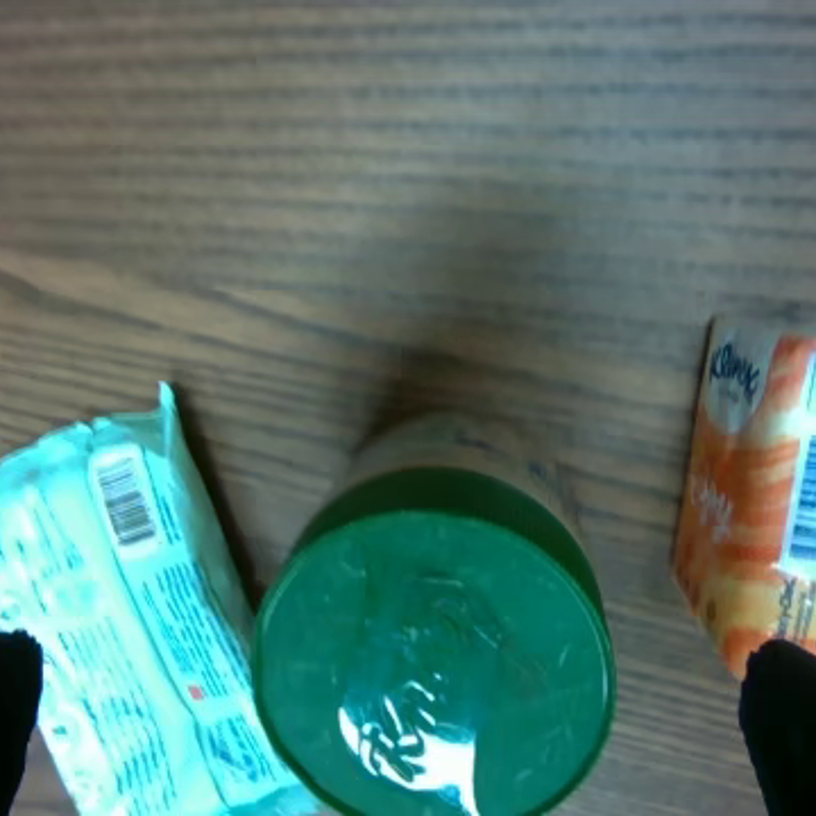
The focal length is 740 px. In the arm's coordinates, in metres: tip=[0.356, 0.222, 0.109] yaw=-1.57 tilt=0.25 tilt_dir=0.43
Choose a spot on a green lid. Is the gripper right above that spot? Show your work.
Green lid: at (434, 653)
Going straight down, the gripper lands at: (412, 585)
Gap right in the image: about 0.004 m
Gap up in the image: about -0.012 m
Image right, in the arm's axes = (cos(yaw), sin(yaw)) = (cos(-1.57), sin(-1.57)) = (0.001, -1.000)
Image up, in the arm's axes = (-sin(yaw), cos(yaw)) = (1.000, 0.001)
Move = gap right * image right + gap up * image up = 0.004 * (0.001, -1.000) + (-0.012) * (1.000, 0.001) = (-0.012, -0.004) m
New position = tip + move = (0.356, 0.222) + (-0.012, -0.004) = (0.344, 0.218) m
Length of the move = sqrt((-0.012)^2 + (-0.004)^2) = 0.013 m
Lined up (within 0.02 m)? 0.013 < 0.02, so yes
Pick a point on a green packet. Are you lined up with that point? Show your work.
Green packet: at (80, 524)
Going straight down, the gripper lands at: (412, 585)
Gap right in the image: about -0.101 m
Gap up in the image: about -0.022 m (measured in the arm's xy plane; from this camera angle, the point appears above the landing spot)
Image right, in the arm's axes = (cos(yaw), sin(yaw)) = (cos(-1.57), sin(-1.57)) = (0.001, -1.000)
Image up, in the arm's axes = (-sin(yaw), cos(yaw)) = (1.000, 0.001)
Move = gap right * image right + gap up * image up = -0.101 * (0.001, -1.000) + (-0.022) * (1.000, 0.001) = (-0.022, 0.101) m
New position = tip + move = (0.356, 0.222) + (-0.022, 0.101) = (0.334, 0.323) m
Length of the move = sqrt((-0.022)^2 + 0.101^2) = 0.103 m
Lined up (within 0.02 m)? 0.103 >= 0.02, so no
